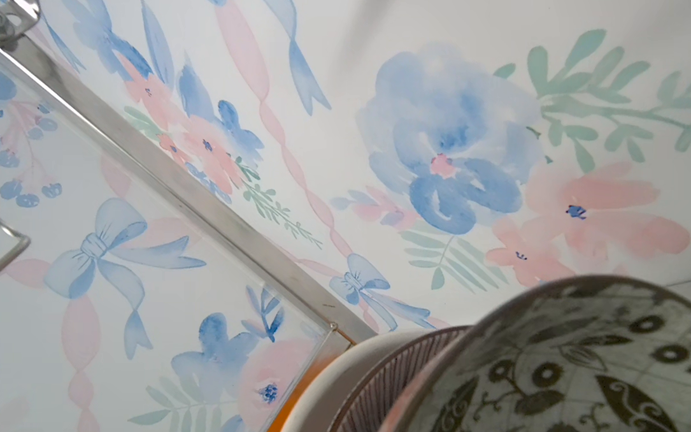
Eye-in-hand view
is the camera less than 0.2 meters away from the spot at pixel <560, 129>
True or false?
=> false
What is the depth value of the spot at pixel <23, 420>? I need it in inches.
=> 20.0 inches
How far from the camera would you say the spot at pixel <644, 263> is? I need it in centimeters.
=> 26.8 centimeters
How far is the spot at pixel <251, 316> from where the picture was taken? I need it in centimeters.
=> 64.7 centimeters
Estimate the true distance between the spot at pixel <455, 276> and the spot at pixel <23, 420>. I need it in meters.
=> 0.526 meters
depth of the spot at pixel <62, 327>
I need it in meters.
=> 0.558 meters
